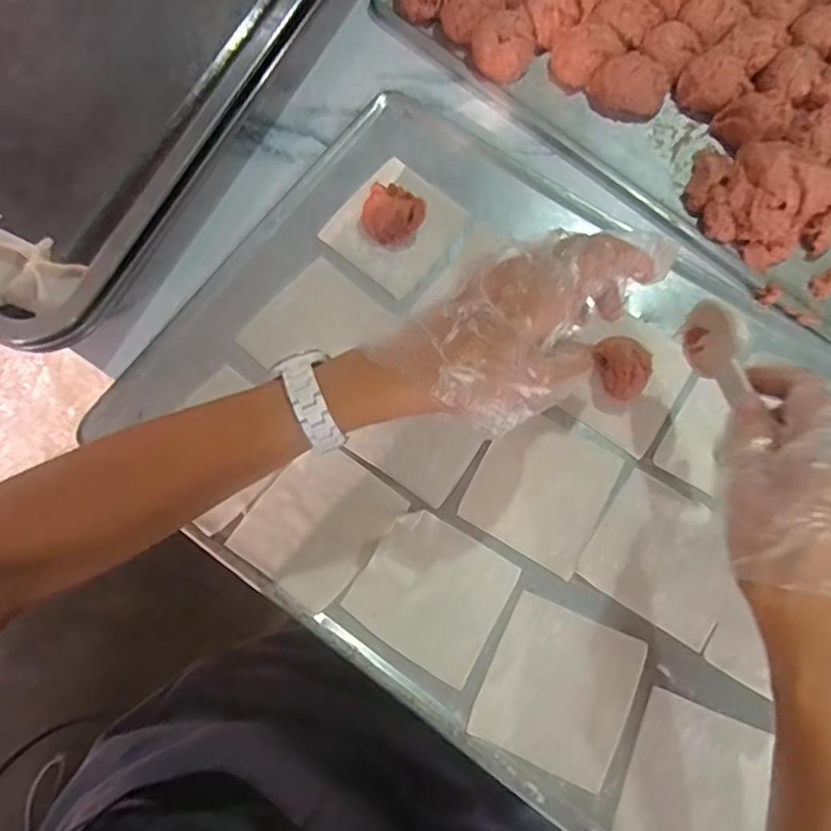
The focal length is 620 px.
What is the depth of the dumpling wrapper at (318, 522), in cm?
37.0
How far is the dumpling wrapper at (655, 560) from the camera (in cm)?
36.8
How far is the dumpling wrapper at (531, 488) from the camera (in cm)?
37.7
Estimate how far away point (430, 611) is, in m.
0.358
